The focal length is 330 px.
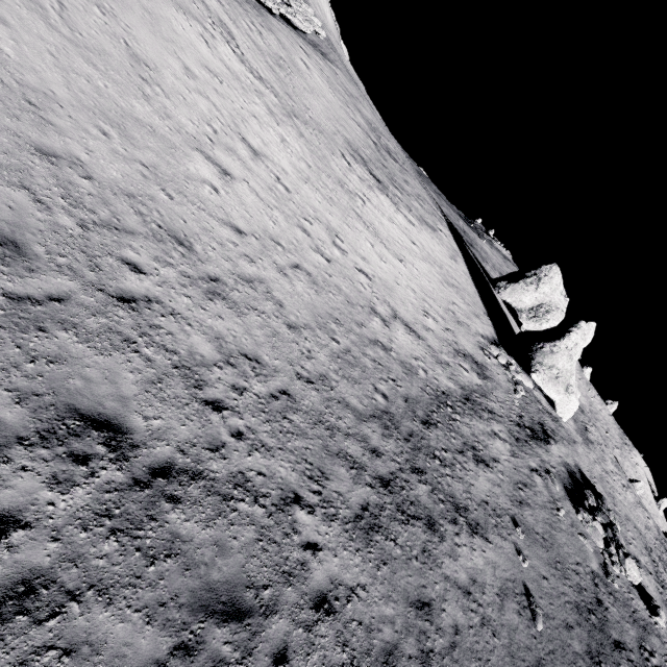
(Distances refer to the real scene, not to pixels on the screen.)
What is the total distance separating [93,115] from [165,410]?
9.00m

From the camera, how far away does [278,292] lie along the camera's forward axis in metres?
12.4

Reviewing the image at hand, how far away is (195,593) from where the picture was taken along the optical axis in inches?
233

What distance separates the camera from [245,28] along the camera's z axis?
1966 centimetres

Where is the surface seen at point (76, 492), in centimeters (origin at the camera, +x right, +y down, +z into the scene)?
(-425, 263, 552)

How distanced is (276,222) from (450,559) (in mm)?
14064

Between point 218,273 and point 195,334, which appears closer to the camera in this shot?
point 195,334

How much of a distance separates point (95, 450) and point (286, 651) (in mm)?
5248

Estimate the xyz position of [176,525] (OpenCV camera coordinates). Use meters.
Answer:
(-2.96, 3.63, 6.29)

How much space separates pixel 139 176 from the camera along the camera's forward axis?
9.98 meters

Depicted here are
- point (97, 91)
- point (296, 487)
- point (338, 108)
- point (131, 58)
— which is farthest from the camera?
point (338, 108)

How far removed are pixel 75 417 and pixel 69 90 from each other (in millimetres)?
9484

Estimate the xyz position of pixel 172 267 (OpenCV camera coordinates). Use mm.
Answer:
(-4560, -1874, 9445)

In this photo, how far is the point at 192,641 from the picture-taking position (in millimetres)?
5508

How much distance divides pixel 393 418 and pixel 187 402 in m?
8.04

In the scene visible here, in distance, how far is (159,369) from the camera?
772 centimetres

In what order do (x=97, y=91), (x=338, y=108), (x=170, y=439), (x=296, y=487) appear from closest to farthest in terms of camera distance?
(x=170, y=439)
(x=296, y=487)
(x=97, y=91)
(x=338, y=108)

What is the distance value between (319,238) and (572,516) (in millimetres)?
19838

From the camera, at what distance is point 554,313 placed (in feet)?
113

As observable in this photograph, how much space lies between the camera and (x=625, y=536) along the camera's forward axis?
2098cm

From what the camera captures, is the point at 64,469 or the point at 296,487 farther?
the point at 296,487

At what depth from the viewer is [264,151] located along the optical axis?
16.0m
